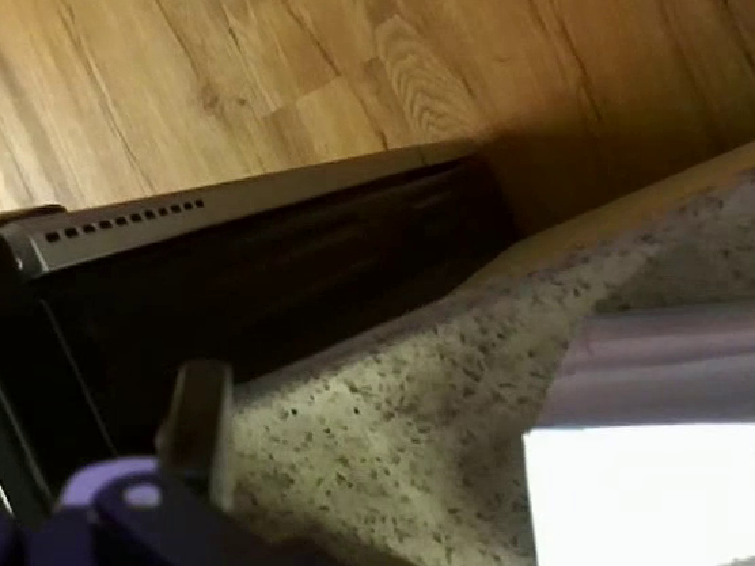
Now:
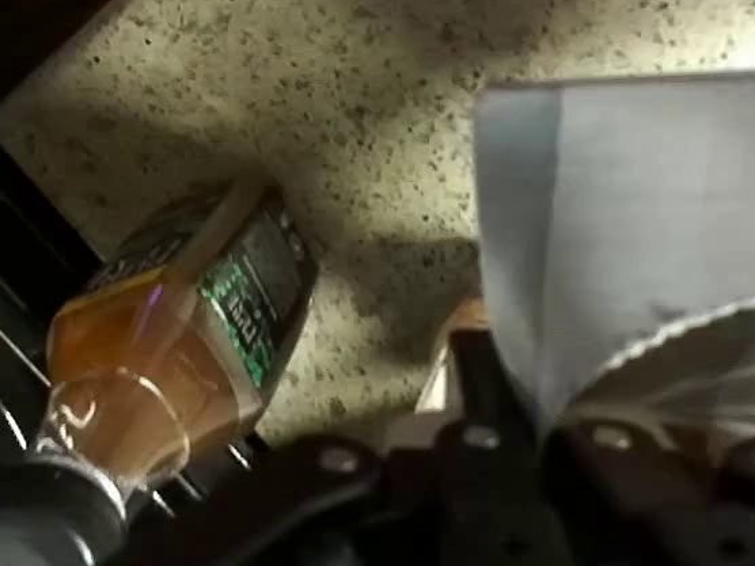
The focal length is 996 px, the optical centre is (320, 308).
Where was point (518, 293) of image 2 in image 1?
moved
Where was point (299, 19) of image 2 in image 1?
hidden
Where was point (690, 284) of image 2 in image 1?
out of view
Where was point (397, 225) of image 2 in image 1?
out of view
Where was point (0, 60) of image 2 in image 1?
[183, 355]
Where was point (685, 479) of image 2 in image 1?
on the gripper
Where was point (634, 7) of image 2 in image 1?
out of view
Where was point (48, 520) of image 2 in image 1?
out of view
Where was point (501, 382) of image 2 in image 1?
on the gripper
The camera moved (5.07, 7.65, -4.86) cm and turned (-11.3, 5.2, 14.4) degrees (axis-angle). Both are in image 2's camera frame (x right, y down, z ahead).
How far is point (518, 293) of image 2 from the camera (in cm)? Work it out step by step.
Same point in image 1: it moved, so can't triangulate
Depth by eye ≈ 13.9 cm
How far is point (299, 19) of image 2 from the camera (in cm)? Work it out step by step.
Same point in image 1: hidden, so can't triangulate
Depth by eye ≈ 39.6 cm
